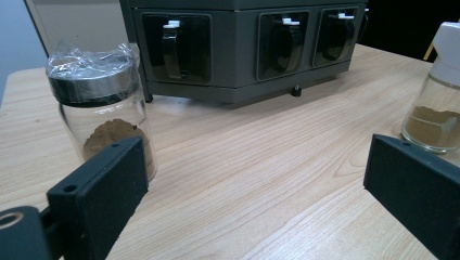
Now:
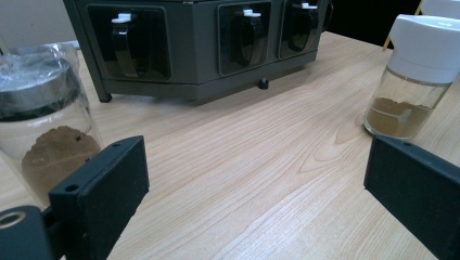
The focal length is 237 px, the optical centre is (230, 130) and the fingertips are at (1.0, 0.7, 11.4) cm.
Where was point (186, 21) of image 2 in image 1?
[229, 27]
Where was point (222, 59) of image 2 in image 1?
[260, 64]
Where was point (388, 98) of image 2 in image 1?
[429, 107]
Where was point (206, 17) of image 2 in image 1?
[248, 25]
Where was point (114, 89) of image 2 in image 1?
[157, 90]
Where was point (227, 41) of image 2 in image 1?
[265, 48]
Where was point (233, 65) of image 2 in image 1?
[270, 71]
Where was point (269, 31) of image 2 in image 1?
[305, 40]
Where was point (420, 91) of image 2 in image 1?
out of view
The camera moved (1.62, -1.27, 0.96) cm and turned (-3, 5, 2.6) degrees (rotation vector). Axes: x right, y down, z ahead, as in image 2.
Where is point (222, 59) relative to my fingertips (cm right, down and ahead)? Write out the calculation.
Match in image 1: (260, 64)
Lens distortion: small
Without the rotation = (260, 64) rotated by (3, -5, -2.6) degrees = (236, 50)
Parallax in x = 236 - 222 = 14 px
Pixels from centre = 236 - 230 = 6 px
Depth = (focal length * move right - pixels from centre * move ahead) / parallax = (237 * 1.62 - 6 * 0.96) / 14 = (383.94 - 5.76) / 14 = 378.18 / 14 = 27.0 cm
Right of the camera ≈ -0.8 cm
Down from the camera ≈ -8.2 cm
From the fingertips = (right, down, depth) - fingertips = (-0.8, -8.2, 27.0) - (1.0, 0.7, 11.4) = (-1.8, -8.9, 15.6) cm
Would the fingertips close on that exact spot? no
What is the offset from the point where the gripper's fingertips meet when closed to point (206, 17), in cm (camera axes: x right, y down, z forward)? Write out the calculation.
Match in image 1: (248, 25)
Lens distortion: small
Without the rotation = (248, 25) rotated by (3, -5, -2.6) degrees = (222, 10)
Parallax in x = 222 - 206 = 16 px
Pixels from centre = 222 - 230 = -8 px
Depth = (focal length * move right - pixels from centre * move ahead) / parallax = (237 * 1.62 - (-8) * 0.96) / 16 = (383.94 - (-7.68)) / 16 = 391.62 / 16 = 24.5 cm
Right of the camera = (x - centre x) * depth / focal length = (206 - 230) * 24.5 / 237 = -2.5 cm
Down from the camera = (y - centre y) * depth / focal length = (17 - 130) * 24.5 / 237 = -11.7 cm
From the fingertips = (right, down, depth) - fingertips = (-2.5, -11.7, 24.5) - (1.0, 0.7, 11.4) = (-3.5, -12.4, 13.1) cm
Would the fingertips close on that exact spot? no
